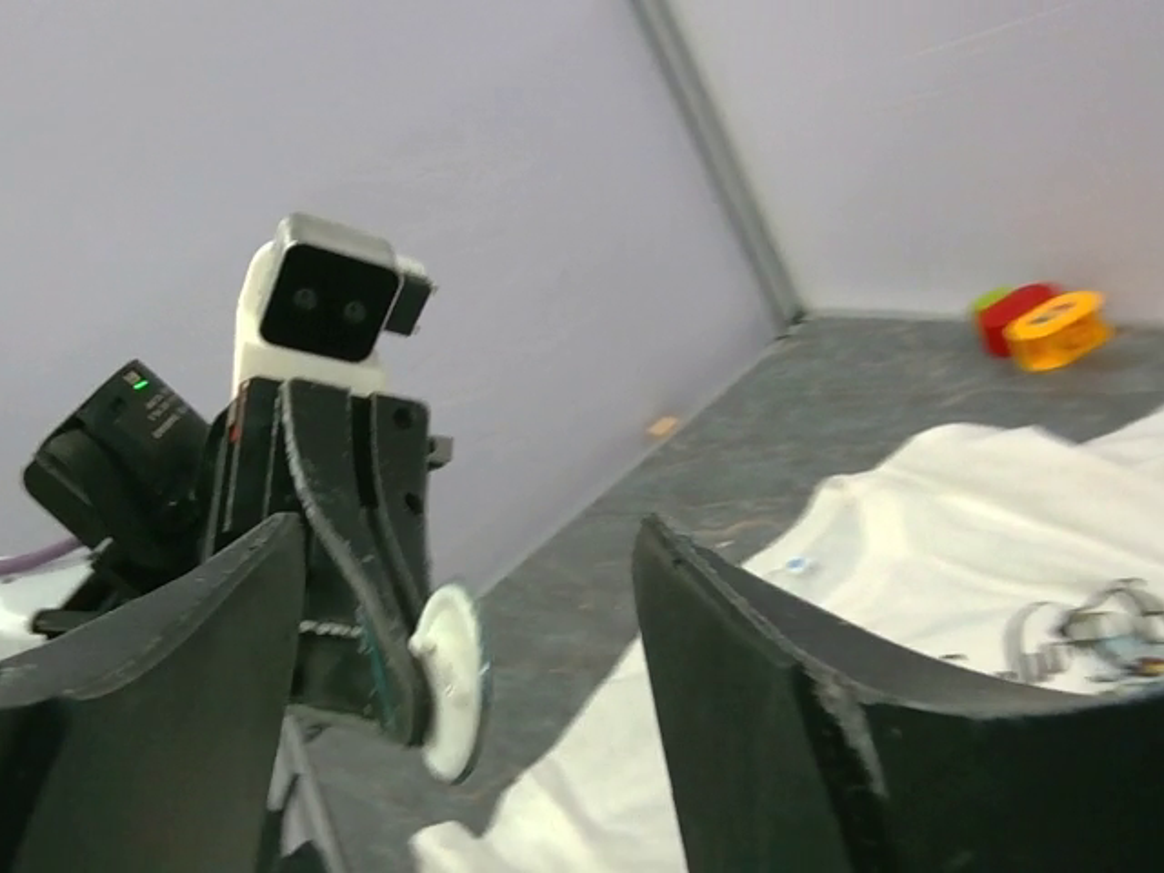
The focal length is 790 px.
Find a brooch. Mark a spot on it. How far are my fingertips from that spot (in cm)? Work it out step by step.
Where the fingertips would meet: pixel (467, 527), depth ≈ 15.0 cm
Brooch: pixel (450, 677), depth ≈ 17.5 cm
Forward = object depth - fingertip depth = 17.5 - 15.0 = 2.5 cm
Right of the fingertips ≈ -0.4 cm
Down from the fingertips ≈ 3.6 cm
Total distance = √(forward² + right² + down²) = √(2.5² + (-0.4)² + 3.6²) = 4.4 cm
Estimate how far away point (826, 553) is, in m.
0.564
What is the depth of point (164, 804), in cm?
8.2
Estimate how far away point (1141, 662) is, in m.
0.388
